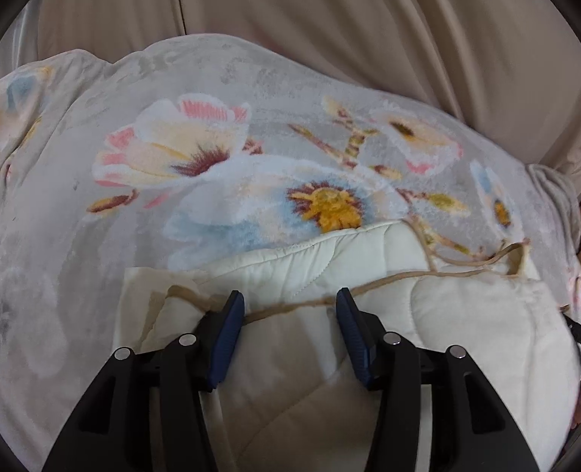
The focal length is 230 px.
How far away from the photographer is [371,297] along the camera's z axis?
0.435 feet

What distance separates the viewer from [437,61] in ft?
0.907

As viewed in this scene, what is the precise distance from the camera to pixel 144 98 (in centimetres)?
23.4

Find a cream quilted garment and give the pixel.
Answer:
(460,329)

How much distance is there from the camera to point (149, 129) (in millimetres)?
217

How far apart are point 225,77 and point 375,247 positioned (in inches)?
12.27

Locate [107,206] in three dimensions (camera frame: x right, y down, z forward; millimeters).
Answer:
(-165, -27, 162)

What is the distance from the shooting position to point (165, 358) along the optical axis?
0.209 feet

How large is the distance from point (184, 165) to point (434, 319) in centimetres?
24.3

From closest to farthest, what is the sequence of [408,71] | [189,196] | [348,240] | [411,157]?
[348,240] → [189,196] → [411,157] → [408,71]

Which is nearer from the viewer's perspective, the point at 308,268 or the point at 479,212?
the point at 308,268

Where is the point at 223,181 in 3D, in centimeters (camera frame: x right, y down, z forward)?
(-6.0, -5.0, 20.1)

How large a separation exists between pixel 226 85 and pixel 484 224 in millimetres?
418

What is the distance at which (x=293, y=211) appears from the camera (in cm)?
19.5

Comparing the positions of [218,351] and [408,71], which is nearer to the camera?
[218,351]

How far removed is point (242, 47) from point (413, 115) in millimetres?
319

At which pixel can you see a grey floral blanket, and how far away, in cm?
[100,234], 14.5 cm

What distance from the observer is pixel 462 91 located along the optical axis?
31.2cm

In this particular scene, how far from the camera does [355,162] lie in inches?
9.79
